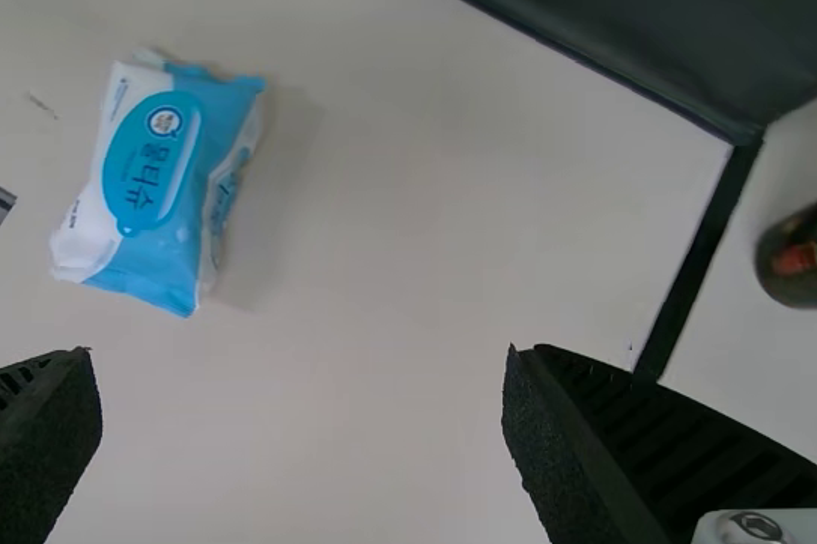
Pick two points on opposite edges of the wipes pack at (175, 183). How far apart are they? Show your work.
Physical span ≈ 7.9 cm
Edge pixels: (93, 157), (232, 201)
Span in the image = √((232 − 93)² + (201 − 157)²) = 146 px
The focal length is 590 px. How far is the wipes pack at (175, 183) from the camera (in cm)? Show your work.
Depth = focal length × physical span / span in the image = 590 × 7.9 / 146 = 31.9 cm
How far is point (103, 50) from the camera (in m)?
0.369
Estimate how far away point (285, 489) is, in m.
0.350
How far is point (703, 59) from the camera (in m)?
0.349
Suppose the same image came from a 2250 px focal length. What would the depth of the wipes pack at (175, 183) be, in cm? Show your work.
Depth = focal length × physical span / span in the image = 2250 × 7.9 / 146 = 121.7 cm
